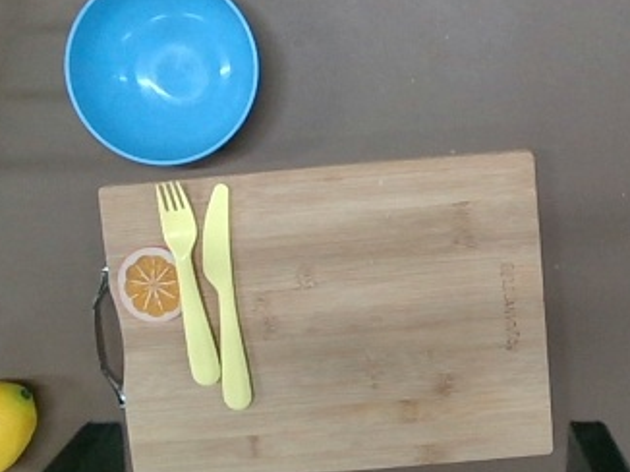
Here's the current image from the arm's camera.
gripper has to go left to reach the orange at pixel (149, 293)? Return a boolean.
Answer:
True
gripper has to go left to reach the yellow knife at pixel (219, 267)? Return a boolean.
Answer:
True
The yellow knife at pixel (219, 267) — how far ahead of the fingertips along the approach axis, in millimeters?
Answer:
~395mm
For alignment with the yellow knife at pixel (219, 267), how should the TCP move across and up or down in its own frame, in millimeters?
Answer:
122mm left / 57mm down
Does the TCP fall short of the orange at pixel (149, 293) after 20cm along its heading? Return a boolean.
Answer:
True
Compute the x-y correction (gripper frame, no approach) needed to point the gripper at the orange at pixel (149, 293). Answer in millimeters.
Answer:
176mm left / 77mm down
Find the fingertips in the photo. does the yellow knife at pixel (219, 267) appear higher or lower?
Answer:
Higher
